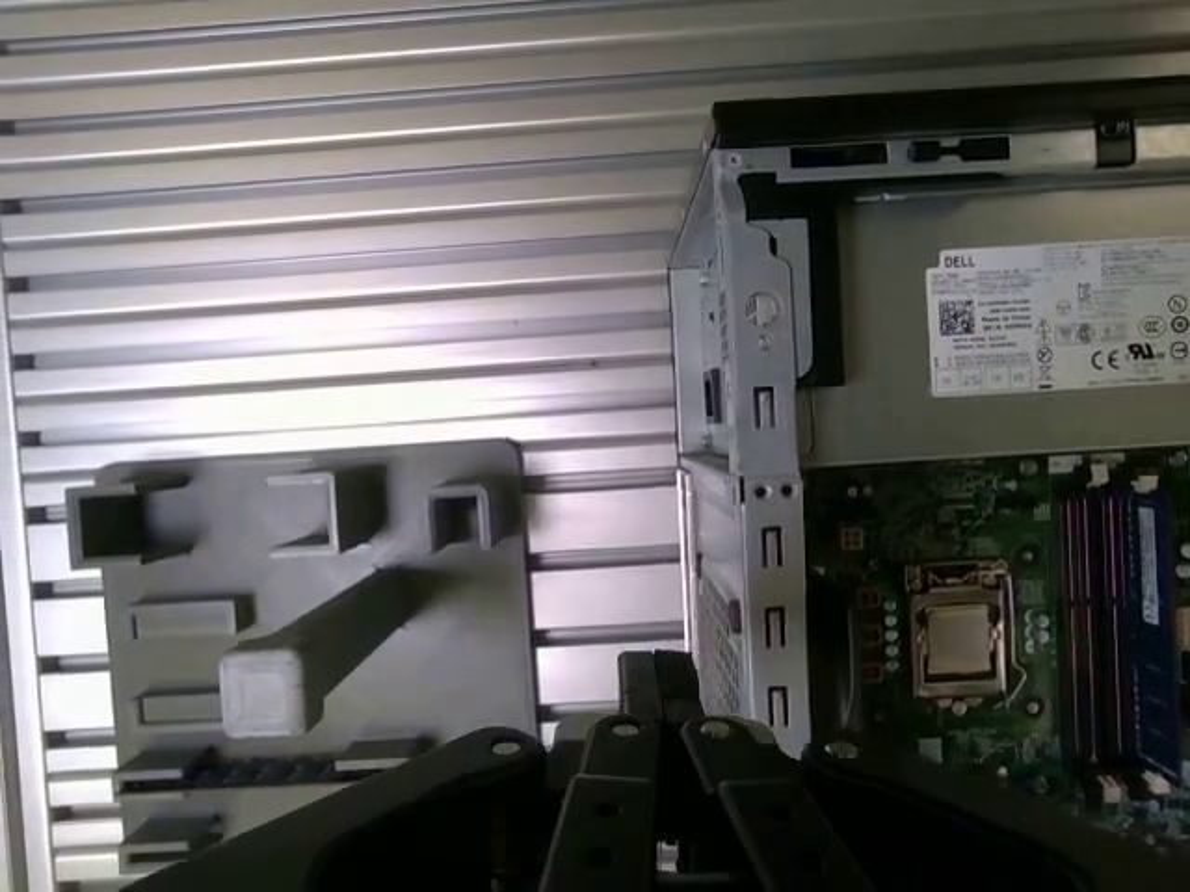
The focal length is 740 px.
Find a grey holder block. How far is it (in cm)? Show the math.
Position in the image: (348, 493)
Edge pixels: (324, 470), (331, 555)
Apparent span = sqrt((331 - 324)^2 + (555 - 470)^2) = 85 px
Actual span ≈ 3.9 cm
Distance = focal length * actual span / apparent span = 740 * 3.9 / 85 = 34.0 cm
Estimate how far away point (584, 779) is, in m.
0.10
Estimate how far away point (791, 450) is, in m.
0.20
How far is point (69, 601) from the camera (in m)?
0.38
